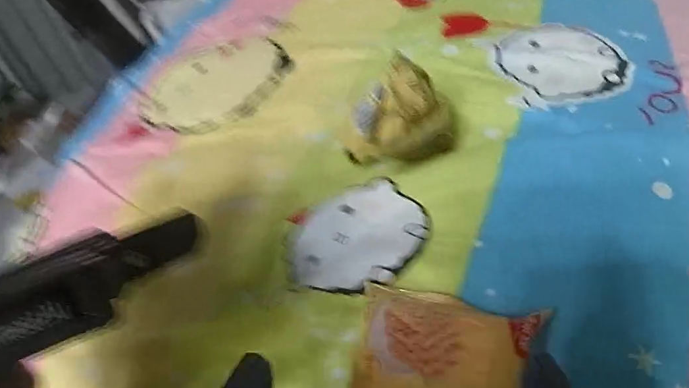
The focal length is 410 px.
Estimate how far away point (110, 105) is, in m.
0.318
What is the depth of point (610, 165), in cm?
20.1
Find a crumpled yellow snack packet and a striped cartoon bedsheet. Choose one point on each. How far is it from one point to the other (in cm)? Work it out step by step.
Crumpled yellow snack packet: pixel (403, 113), depth ≈ 19.9 cm
Striped cartoon bedsheet: pixel (593, 77), depth ≈ 24.2 cm
Difference in the image plane ≈ 14.4 cm
Depth difference = 24.2 − 19.9 = 4.3 cm
Total distance = √(difference in the image plane² + depth difference²) = √(14.4² + 4.3²) = 15.0 cm
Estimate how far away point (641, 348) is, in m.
0.151
